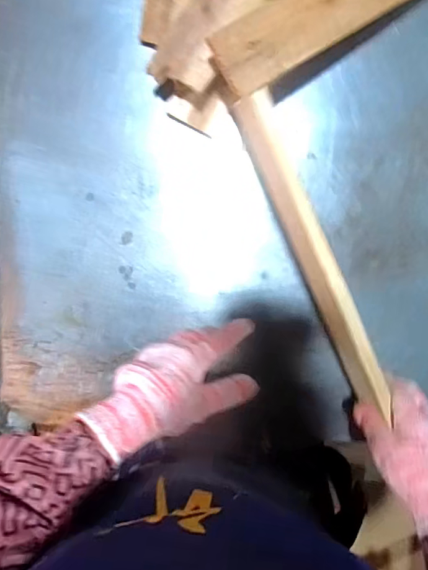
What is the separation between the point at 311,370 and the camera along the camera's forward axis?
545 millimetres

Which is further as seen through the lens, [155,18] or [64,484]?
[155,18]

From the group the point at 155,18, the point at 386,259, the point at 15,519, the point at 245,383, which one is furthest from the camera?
the point at 386,259

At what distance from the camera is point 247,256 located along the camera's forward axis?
21.91 inches

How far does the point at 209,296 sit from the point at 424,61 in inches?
14.44

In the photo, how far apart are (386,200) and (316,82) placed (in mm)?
158

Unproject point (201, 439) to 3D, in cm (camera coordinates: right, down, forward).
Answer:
(-1.2, 16.0, 48.5)

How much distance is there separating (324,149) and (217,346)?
0.27m

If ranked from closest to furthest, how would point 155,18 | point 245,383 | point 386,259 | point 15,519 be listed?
1. point 15,519
2. point 245,383
3. point 155,18
4. point 386,259

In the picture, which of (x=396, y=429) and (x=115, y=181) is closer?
(x=396, y=429)

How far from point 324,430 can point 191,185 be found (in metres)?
0.33

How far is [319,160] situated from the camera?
1.733 ft

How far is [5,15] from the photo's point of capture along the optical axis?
0.52 meters

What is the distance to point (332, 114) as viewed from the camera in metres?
0.52

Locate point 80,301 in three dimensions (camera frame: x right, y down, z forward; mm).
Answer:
(-159, 19, 566)

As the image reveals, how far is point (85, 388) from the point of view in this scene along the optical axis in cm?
57.7

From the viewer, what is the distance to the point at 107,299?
565 mm

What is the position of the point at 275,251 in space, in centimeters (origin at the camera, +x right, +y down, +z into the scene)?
(7.4, -4.1, 55.2)

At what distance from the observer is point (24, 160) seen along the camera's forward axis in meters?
0.54

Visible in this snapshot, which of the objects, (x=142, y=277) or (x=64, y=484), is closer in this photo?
(x=64, y=484)

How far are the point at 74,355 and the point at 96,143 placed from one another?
25.2 cm

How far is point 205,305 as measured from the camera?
0.56 metres

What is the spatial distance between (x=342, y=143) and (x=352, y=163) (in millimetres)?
26
